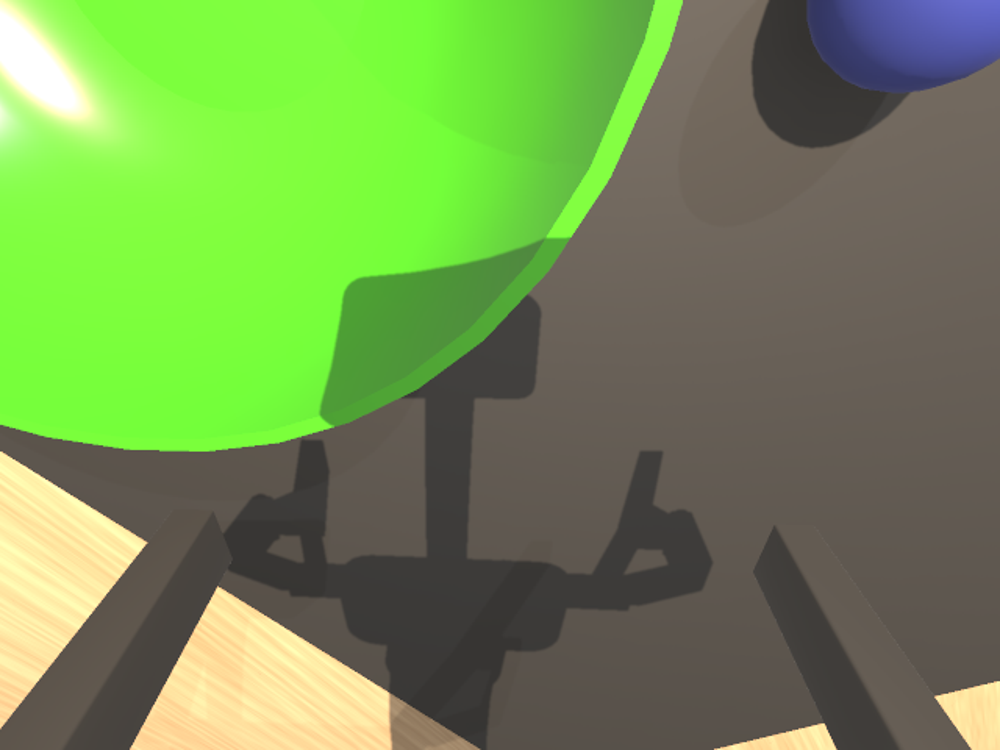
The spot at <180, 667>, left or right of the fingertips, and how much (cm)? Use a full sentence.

Centering the tool tip on the spot at <180, 667> calls for a sideways translation of 17.3 centimeters to the left.

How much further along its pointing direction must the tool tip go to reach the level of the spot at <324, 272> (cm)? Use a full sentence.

The spot at <324, 272> lies ahead of the gripper tips, along the gripper axis, by 4.6 centimeters.

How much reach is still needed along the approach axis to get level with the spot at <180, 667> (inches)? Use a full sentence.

The axial distance from the jaws to the spot at <180, 667> is 3.1 inches.

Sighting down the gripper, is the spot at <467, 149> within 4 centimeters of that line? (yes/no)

No

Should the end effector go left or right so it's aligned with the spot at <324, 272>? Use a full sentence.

From the hand's current position, the spot at <324, 272> is to the left.

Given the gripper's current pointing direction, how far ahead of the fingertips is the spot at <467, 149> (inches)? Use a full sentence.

Ignoring sideways offset, the spot at <467, 149> is ahead of the fingertips along the tool axis by 1.8 inches.

